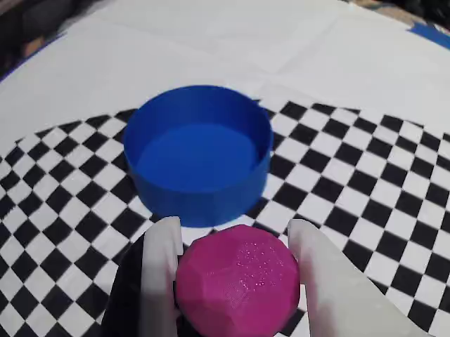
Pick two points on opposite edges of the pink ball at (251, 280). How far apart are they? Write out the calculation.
Actual span ≈ 3.2 cm
Edges: (176, 280), (299, 280)
Span in pixels = 299 − 176 = 123 px
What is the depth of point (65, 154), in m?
0.292
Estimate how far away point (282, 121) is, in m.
0.321
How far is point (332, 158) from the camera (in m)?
0.295
